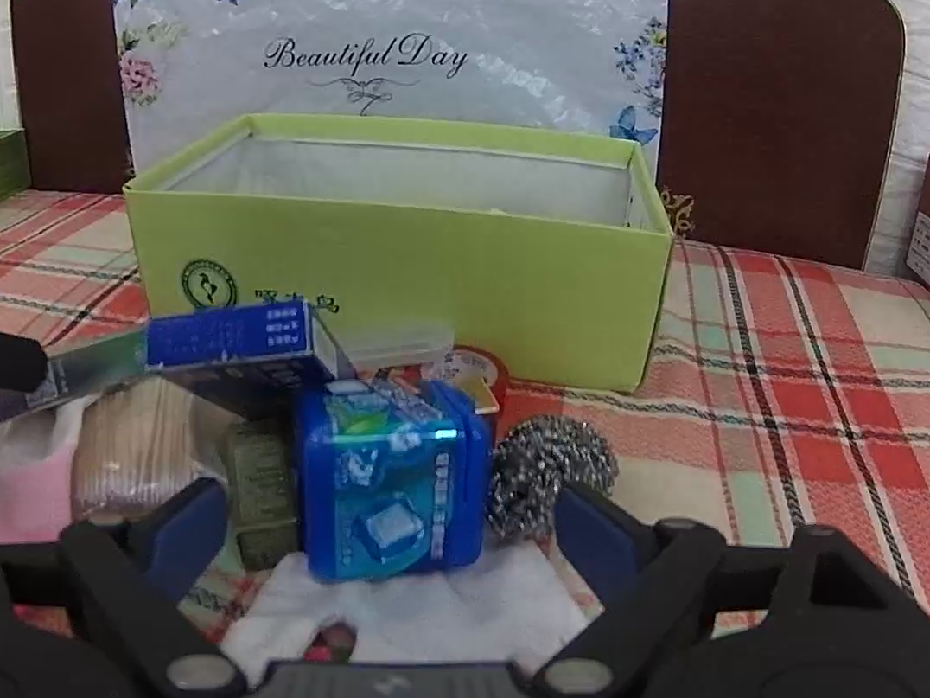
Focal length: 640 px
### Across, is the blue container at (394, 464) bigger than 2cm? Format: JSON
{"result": true}

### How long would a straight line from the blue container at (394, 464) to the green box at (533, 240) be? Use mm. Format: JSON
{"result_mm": 134}

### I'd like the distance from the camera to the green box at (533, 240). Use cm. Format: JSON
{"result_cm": 27.5}

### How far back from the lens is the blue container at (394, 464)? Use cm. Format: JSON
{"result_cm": 18.6}

